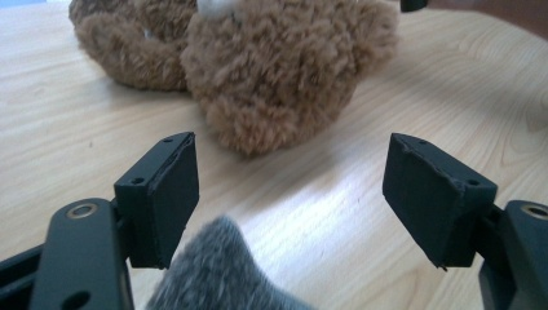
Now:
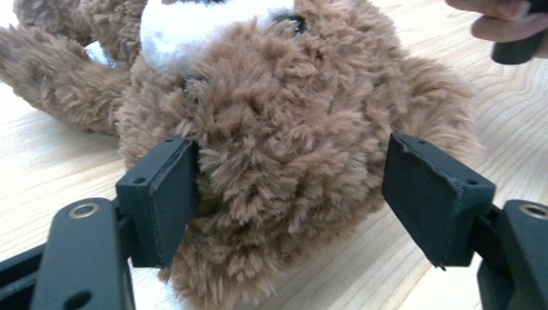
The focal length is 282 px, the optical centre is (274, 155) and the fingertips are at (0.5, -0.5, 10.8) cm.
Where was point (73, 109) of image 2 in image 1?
[139, 68]
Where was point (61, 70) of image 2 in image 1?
[132, 41]
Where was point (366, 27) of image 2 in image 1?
out of view
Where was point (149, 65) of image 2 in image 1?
[206, 14]
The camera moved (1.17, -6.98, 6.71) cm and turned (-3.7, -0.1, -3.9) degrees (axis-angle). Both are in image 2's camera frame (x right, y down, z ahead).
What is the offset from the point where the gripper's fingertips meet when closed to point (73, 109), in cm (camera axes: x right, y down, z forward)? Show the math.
In image 1: (139, 68)
Lens distortion: small
With the camera's turn undone = (139, 68) rotated by (3.7, 0.1, 3.9) degrees = (143, 38)
Parallax in y = 38 - 109 = -71 px
Pixels from centre = 38 - 155 = -117 px
Depth = (focal length * move down - pixels from centre * move ahead) / parallax = (282 * (-6.98) - (-117) * 6.71) / (-71) = (-1968.36 - (-785.07)) / (-71) = -1183.29 / (-71) = 16.7 cm
Right of the camera ~ -12.1 cm
Down from the camera ~ -2.8 cm
From the fingertips = (right, down, depth) - fingertips = (-12.1, -2.8, 16.7) - (0.5, -0.5, 10.8) = (-12.6, -2.3, 5.9) cm
Between the fingers? no
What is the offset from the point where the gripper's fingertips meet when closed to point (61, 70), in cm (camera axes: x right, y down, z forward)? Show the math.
In image 1: (132, 41)
Lens distortion: small
With the camera's turn undone = (132, 41) rotated by (3.7, 0.1, 3.9) degrees = (137, 10)
Parallax in x = 137 - 61 = 76 px
Pixels from centre = 137 - 274 = -137 px
Depth = (focal length * move right - pixels from centre * move ahead) / parallax = (282 * 1.17 - (-137) * 6.71) / 76 = (329.94 - (-919.27)) / 76 = 1249.21 / 76 = 16.4 cm
Right of the camera = (x - centre x) * depth / focal length = (61 - 274) * 16.4 / 282 = -12.4 cm
Down from the camera = (y - centre y) * depth / focal length = (70 - 155) * 16.4 / 282 = -4.9 cm
From the fingertips = (right, down, depth) - fingertips = (-12.4, -4.9, 16.4) - (0.5, -0.5, 10.8) = (-12.9, -4.4, 5.6) cm
Between the fingers? no
